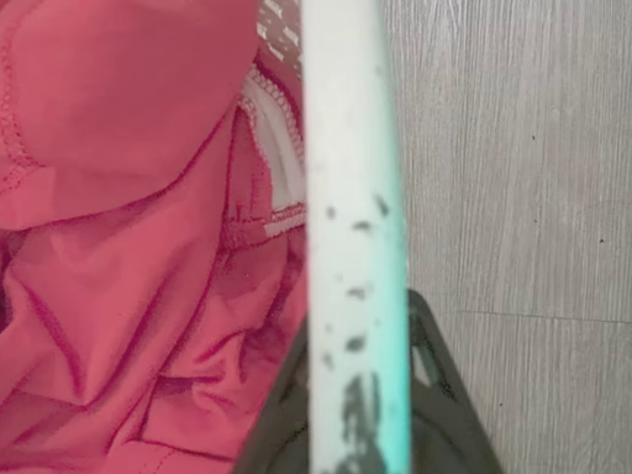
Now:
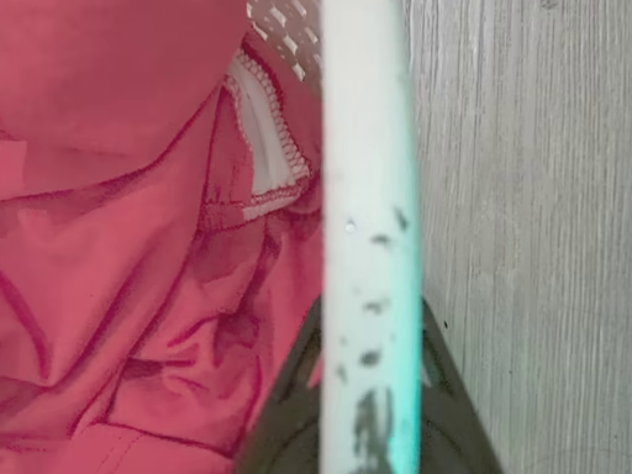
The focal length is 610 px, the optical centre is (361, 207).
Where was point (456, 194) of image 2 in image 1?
[539, 60]
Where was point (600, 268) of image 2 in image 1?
[616, 96]
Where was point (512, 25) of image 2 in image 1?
out of view
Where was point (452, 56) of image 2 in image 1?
out of view
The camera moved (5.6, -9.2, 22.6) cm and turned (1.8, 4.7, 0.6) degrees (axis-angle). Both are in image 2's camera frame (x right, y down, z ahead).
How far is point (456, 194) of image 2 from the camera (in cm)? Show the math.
In image 1: (539, 60)
Lens distortion: small
With the camera's turn undone = (539, 60) rotated by (-1.8, -4.7, -0.6) degrees = (483, 81)
Disparity in y = 81 - 194 = -113 px
Pixels from centre = 81 - 207 = -126 px
Depth = (focal length * move down - pixels from centre * move ahead) / disparity = (610 * (-9.2) - (-126) * 22.6) / (-113) = (-5612 - (-2847.6)) / (-113) = -2764.4 / (-113) = 24.5 cm
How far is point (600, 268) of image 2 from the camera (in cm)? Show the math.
In image 1: (616, 96)
Lens distortion: small
With the camera's turn undone = (616, 96) rotated by (-1.8, -4.7, -0.6) degrees = (557, 116)
Disparity in y = 116 - 268 = -152 px
Pixels from centre = 116 - 207 = -91 px
Depth = (focal length * move down - pixels from centre * move ahead) / disparity = (610 * (-9.2) - (-91) * 22.6) / (-152) = (-5612 - (-2056.6)) / (-152) = -3555.4 / (-152) = 23.4 cm
